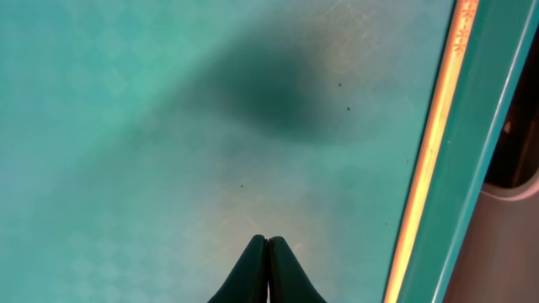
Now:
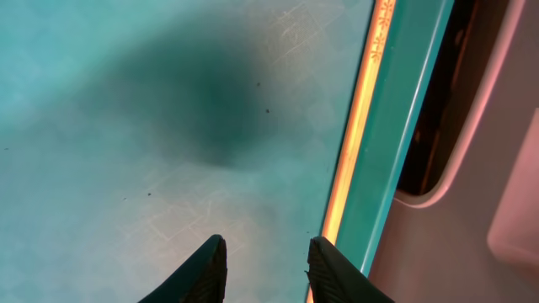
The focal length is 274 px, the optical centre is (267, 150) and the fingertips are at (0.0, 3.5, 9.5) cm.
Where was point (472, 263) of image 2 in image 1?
out of view
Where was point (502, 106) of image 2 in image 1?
out of view
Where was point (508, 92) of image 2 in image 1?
out of view
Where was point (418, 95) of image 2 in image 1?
[508, 86]
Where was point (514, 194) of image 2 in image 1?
out of view
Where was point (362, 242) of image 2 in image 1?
[446, 235]
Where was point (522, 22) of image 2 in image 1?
out of view
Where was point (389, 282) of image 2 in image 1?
[477, 278]
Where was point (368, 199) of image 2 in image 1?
[452, 190]
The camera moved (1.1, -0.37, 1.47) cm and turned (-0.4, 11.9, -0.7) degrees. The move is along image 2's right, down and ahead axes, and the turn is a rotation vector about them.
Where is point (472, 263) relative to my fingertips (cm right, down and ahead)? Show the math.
Match in image 1: out of view, so can't triangulate
Depth by eye ≈ 8.9 cm
Right of the camera = (x − centre x) × depth / focal length = (472 − 267) × 8.9 / 274 = 6.7 cm
Down from the camera = (y − centre y) × depth / focal length = (263 − 150) × 8.9 / 274 = 3.7 cm
From the fingertips = (right, down, depth) − fingertips = (6.7, 3.7, 8.9) − (0.0, 3.5, 9.5) = (6.7, 0.2, -0.6) cm
Between the fingers? no
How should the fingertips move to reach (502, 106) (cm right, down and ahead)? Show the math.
Match in image 1: out of view, so can't triangulate
Depth by eye ≈ 8.5 cm
Right of the camera = (x − centre x) × depth / focal length = (502 − 267) × 8.5 / 274 = 7.3 cm
Down from the camera = (y − centre y) × depth / focal length = (106 − 150) × 8.5 / 274 = -1.4 cm
From the fingertips = (right, down, depth) − fingertips = (7.3, -1.4, 8.5) − (0.0, 3.5, 9.5) = (7.3, -4.9, -1.0) cm
Between the fingers? no
